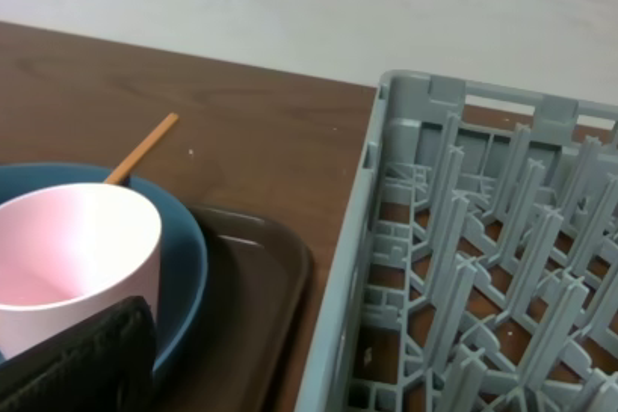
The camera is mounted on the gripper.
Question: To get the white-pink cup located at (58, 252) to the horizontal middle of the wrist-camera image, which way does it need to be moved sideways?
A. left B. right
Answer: B

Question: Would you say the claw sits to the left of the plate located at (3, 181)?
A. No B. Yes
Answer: A

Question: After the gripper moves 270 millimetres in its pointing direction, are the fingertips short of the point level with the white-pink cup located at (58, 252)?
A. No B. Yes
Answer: A

